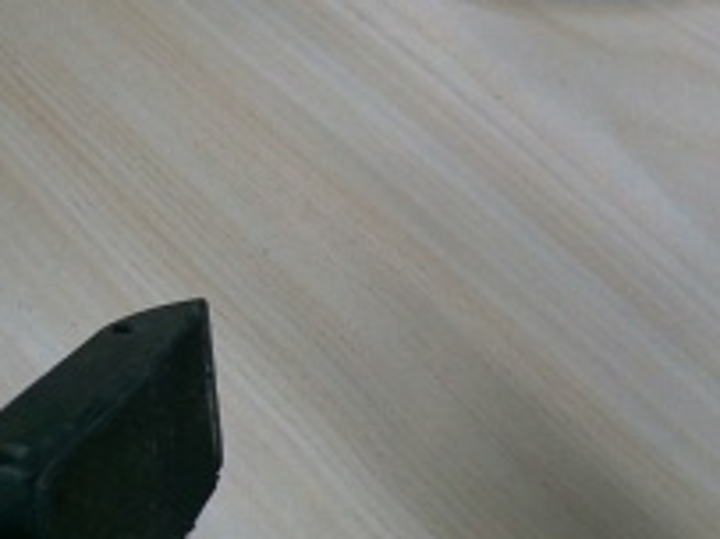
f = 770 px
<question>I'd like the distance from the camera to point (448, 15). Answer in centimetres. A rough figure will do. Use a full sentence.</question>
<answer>In this image, the depth of point (448, 15) is roughly 19 centimetres.</answer>
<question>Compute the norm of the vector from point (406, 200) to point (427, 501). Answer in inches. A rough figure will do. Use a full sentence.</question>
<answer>From point (406, 200) to point (427, 501) it is 3 inches.</answer>
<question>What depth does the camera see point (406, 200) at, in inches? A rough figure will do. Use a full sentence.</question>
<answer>The distance from the camera to point (406, 200) is 7 inches.</answer>
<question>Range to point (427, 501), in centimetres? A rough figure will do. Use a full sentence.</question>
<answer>The estimated depth of point (427, 501) from the camera is 16 centimetres.</answer>
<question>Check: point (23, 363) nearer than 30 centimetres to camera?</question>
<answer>yes</answer>
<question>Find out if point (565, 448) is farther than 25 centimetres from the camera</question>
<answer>no</answer>
